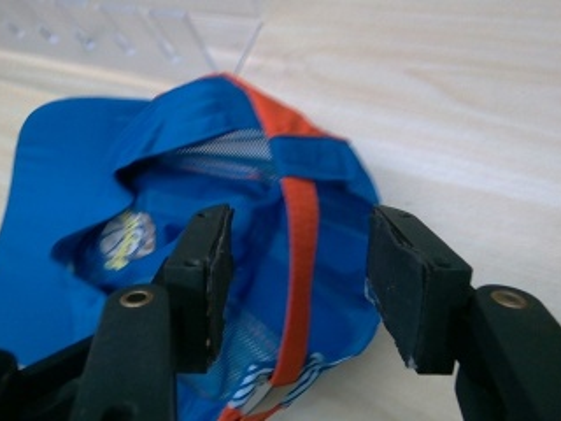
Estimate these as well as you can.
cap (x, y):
160,176
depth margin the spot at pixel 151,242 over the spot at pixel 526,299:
16.2 cm.
